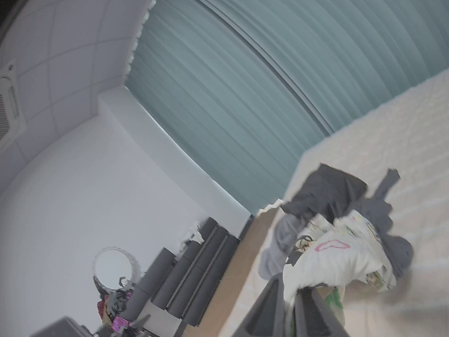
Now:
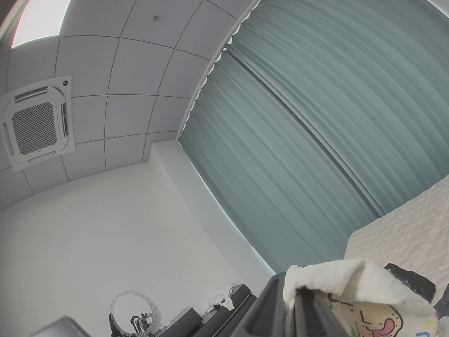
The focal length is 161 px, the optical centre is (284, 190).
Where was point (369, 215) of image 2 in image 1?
[319, 134]
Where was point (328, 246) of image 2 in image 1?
[284, 170]
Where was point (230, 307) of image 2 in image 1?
[200, 241]
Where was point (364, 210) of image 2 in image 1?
[315, 129]
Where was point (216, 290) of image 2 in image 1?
[185, 227]
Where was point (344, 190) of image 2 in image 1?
[295, 111]
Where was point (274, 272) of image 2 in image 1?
[238, 202]
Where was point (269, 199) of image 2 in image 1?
[223, 128]
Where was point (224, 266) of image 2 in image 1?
[189, 202]
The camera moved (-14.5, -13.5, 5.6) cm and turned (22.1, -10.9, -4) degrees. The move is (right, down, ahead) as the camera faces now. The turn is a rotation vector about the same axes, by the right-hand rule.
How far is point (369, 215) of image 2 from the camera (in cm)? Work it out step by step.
Same point in image 1: (319, 134)
Lens distortion: too large to triangulate
Estimated depth ≈ 137.1 cm
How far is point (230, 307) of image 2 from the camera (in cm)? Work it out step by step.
Same point in image 1: (200, 241)
Lens distortion: too large to triangulate
Estimated depth ≈ 147.7 cm
